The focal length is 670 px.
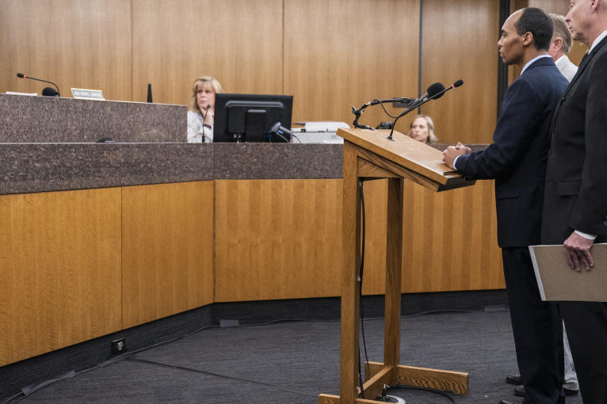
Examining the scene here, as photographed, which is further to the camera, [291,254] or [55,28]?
[55,28]

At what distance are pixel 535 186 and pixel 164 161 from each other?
6.32ft

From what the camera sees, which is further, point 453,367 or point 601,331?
point 453,367

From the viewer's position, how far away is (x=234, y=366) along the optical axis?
326 cm

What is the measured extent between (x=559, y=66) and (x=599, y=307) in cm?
142

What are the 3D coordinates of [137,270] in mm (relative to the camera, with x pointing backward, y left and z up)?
(-3388, 847, -350)

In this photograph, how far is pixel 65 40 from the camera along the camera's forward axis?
6.27 metres

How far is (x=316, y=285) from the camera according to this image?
4.14m

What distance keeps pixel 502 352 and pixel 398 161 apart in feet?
5.72

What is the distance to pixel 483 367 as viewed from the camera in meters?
3.31

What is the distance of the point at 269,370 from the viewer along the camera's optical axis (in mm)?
3217

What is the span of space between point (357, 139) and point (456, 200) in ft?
6.80

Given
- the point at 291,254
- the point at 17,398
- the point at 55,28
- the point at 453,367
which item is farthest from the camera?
the point at 55,28

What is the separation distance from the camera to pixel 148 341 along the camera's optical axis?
351 cm

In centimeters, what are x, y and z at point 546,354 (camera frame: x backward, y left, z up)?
(-247, -88, -55)

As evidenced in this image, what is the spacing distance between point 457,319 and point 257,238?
139cm

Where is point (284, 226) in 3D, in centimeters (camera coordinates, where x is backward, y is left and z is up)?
(-404, 12, -15)

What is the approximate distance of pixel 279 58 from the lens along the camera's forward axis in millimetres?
6927

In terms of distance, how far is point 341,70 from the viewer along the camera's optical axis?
7107 mm

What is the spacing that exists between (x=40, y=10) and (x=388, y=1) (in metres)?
3.54

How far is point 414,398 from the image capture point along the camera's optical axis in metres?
2.86

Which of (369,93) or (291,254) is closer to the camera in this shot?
(291,254)

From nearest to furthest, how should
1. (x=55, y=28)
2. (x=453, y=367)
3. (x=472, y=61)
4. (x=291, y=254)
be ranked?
(x=453, y=367) < (x=291, y=254) < (x=55, y=28) < (x=472, y=61)
